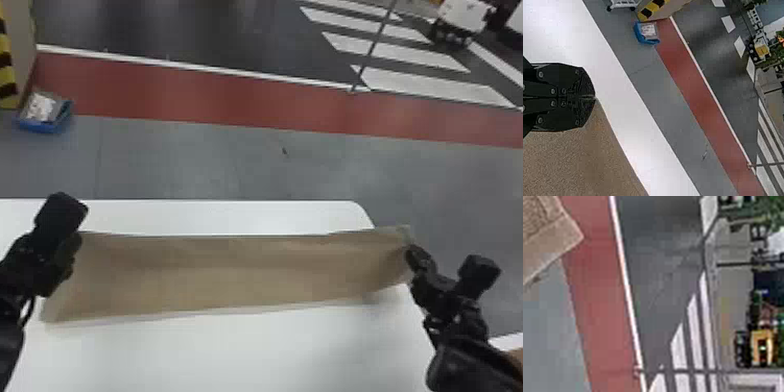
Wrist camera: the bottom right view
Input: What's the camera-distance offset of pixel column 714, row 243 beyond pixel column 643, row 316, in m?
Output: 3.32 m
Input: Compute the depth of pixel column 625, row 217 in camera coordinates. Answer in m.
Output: 3.24 m
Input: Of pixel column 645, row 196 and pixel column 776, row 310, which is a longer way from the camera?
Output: pixel column 776, row 310
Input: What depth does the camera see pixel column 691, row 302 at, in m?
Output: 5.57 m
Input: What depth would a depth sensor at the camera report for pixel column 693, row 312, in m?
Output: 5.61 m
